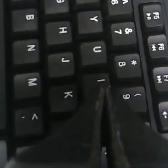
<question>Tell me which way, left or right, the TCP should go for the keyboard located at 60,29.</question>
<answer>left</answer>
